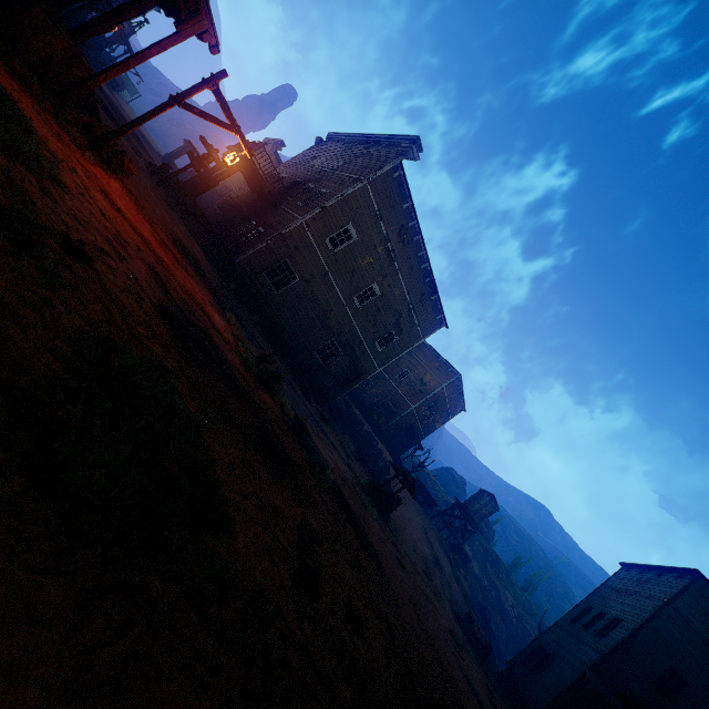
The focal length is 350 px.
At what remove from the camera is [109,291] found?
398 cm

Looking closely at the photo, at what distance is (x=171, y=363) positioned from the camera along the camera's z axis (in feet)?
14.2

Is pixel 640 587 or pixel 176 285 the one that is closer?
pixel 176 285

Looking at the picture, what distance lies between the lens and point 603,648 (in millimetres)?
16984

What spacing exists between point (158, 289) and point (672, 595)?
980 inches

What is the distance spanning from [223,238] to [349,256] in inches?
298

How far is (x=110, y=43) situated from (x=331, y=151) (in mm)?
24923

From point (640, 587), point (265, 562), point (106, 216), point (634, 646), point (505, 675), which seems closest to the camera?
point (265, 562)

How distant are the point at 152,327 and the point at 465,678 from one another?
12.2 meters

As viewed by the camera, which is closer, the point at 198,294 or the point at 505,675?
the point at 198,294

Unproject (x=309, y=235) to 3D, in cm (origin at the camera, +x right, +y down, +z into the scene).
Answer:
(-237, -628, 1869)

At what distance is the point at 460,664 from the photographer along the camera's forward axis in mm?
10531

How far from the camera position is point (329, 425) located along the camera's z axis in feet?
76.4

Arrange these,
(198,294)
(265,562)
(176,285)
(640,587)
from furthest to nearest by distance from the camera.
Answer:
(640,587), (198,294), (176,285), (265,562)

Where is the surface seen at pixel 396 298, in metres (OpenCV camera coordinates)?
(2.72, -3.66, 23.22)

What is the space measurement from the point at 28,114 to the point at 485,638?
89.3 ft

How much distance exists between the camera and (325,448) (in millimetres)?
12820

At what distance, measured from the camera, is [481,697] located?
10180 millimetres

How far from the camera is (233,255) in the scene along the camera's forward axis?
1822 centimetres

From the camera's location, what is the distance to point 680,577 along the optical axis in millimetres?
17875

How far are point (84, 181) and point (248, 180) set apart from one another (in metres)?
20.8

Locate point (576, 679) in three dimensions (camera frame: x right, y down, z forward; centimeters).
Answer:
(1016, 1488, 1622)

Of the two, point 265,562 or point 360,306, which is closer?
point 265,562
